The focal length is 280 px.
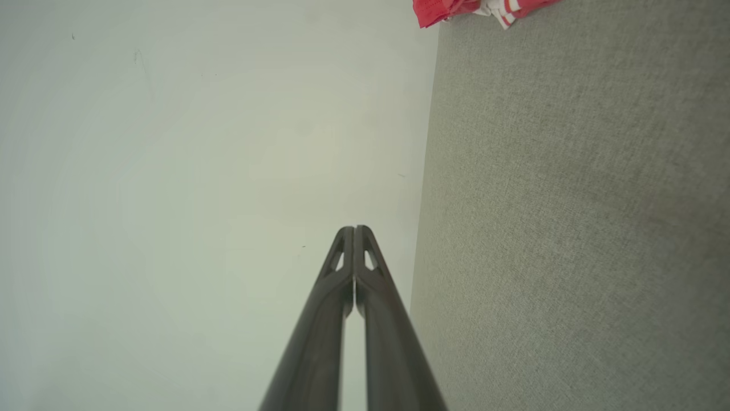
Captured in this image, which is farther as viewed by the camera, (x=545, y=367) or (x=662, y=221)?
(x=545, y=367)

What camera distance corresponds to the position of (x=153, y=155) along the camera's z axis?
54.0 cm

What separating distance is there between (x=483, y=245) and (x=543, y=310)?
8.0 cm

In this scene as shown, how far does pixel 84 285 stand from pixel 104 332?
0.140 metres

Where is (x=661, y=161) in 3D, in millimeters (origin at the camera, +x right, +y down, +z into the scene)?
(127, -28, 113)

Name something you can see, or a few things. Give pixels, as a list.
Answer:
- garment [450, 8]

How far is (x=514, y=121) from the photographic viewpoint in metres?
0.205

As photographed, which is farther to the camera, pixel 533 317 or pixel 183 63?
pixel 183 63

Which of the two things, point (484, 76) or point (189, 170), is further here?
point (189, 170)

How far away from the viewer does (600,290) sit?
0.469 ft

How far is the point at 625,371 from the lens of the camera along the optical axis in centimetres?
13.1

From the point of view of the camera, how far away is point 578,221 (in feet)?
0.507

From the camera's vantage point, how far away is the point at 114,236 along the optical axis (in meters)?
0.596

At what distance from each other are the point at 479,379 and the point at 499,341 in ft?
0.197

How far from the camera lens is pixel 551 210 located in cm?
17.3

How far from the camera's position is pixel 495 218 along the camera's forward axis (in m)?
0.230

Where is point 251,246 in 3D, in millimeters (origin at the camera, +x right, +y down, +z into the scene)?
(-272, 47, 672)

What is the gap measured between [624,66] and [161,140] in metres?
0.661
